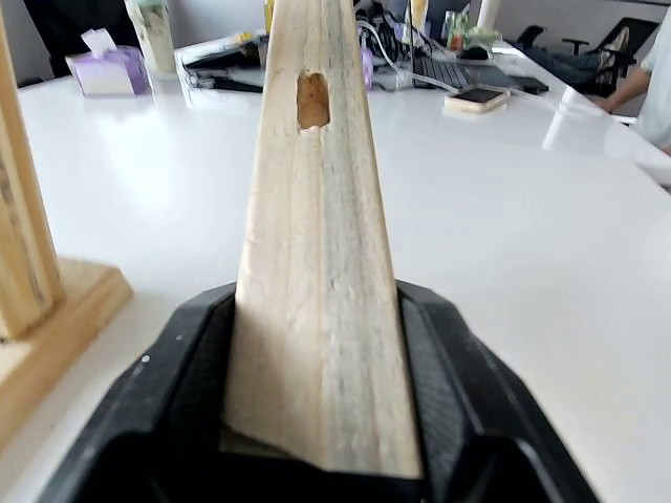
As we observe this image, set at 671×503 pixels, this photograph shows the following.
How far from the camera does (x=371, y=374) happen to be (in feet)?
0.221

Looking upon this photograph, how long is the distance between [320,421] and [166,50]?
936 millimetres

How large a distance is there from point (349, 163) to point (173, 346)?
0.232ft

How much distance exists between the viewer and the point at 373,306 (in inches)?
2.97

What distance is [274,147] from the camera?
103 millimetres

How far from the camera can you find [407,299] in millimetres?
78

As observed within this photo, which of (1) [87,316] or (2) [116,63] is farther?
(2) [116,63]

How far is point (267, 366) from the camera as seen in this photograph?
71mm

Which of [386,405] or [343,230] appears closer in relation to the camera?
[386,405]

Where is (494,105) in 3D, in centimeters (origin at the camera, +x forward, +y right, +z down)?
(54.6, 28.2, -28.2)

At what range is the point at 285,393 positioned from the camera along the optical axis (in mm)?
67

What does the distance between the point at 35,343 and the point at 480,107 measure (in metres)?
0.626

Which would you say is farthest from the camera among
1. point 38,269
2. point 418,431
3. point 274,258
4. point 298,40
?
point 38,269

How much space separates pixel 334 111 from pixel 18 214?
163mm

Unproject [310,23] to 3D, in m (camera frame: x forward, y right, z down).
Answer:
(0.136, -0.008, -0.105)

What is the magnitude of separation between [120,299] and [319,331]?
7.92 inches

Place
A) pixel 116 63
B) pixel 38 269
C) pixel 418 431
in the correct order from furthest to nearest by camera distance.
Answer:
pixel 116 63 → pixel 38 269 → pixel 418 431

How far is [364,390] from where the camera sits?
0.216 feet

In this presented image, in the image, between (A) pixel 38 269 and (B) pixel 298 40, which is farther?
(A) pixel 38 269

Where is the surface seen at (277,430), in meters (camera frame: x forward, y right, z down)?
(0.064, -0.010, 0.032)

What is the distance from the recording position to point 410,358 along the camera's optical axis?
0.070 m

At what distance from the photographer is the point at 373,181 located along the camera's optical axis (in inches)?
3.81
